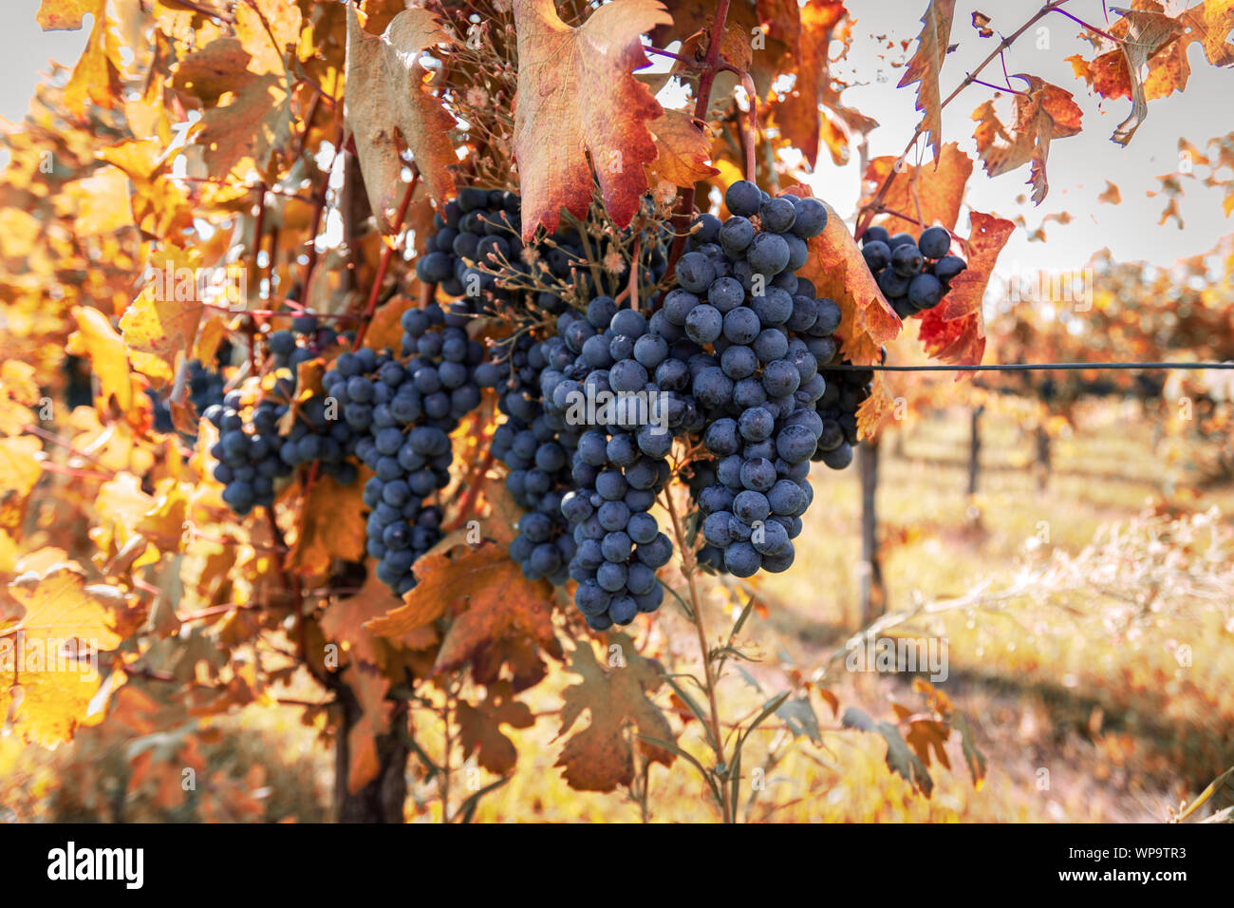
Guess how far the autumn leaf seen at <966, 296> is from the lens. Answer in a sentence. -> In camera coordinates, the autumn leaf seen at <966, 296> has a depth of 44.2 cm.
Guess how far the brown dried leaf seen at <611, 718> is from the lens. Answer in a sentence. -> In camera coordinates, the brown dried leaf seen at <611, 718> has a depth of 55.4 cm.
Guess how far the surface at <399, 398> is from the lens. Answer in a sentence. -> In camera coordinates, the surface at <399, 398> has a depth of 51.7 cm.
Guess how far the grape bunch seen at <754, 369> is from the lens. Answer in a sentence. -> In camera coordinates, the grape bunch seen at <754, 369> has a depth of 39.8 cm.
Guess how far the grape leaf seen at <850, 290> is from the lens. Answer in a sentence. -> In camera coordinates, the grape leaf seen at <850, 290> has a depth of 39.7 cm.
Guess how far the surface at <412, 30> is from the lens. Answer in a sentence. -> In camera coordinates, the surface at <412, 30> has a depth of 39.5 cm.
